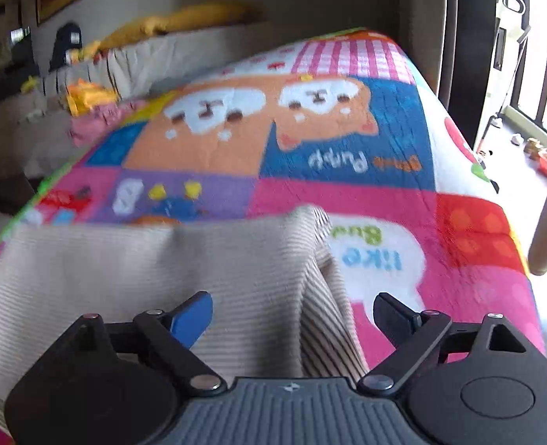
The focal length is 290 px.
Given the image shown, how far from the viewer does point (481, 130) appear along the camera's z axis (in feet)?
3.574

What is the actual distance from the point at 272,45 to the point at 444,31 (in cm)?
75.0

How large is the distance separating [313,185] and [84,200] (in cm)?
29.6

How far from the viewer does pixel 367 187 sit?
294 millimetres

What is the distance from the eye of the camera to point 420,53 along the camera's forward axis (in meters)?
0.493

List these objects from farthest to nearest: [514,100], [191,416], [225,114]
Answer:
[514,100], [225,114], [191,416]

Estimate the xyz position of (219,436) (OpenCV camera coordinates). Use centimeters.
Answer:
(-1.0, 3.8, 4.2)

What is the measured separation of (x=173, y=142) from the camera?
367 millimetres

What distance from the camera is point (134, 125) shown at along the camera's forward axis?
415 mm

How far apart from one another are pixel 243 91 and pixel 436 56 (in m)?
0.405

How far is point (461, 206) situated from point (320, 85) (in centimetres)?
25.1

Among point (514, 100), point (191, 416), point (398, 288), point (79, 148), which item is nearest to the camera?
point (191, 416)

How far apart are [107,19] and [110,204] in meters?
1.792

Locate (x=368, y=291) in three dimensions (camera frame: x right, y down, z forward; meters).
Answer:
(0.072, 0.053, 0.213)

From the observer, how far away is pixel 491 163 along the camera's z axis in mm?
1609

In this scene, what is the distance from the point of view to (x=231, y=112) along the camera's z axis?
379mm

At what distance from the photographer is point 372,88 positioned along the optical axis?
0.367 metres

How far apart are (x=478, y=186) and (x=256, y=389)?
329 millimetres

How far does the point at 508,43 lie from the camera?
2009mm

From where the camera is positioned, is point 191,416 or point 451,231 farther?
point 451,231

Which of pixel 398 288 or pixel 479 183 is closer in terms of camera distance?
pixel 398 288

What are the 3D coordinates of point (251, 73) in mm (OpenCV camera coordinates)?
(-39, -242, 436)

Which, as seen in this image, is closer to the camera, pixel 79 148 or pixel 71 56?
pixel 79 148
